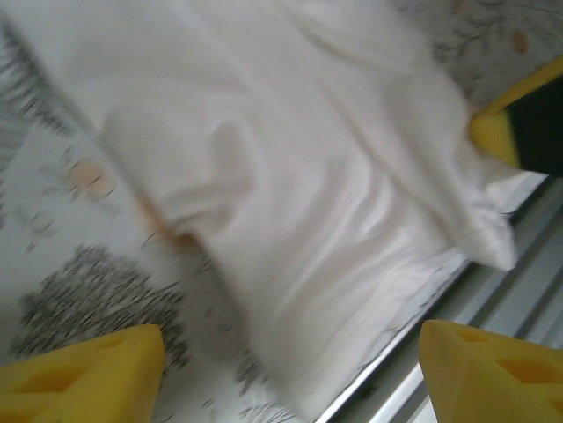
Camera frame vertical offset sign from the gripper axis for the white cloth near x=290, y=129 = up
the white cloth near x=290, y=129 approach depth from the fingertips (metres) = 0.108
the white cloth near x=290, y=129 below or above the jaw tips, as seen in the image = above
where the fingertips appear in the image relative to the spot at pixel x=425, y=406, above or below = above
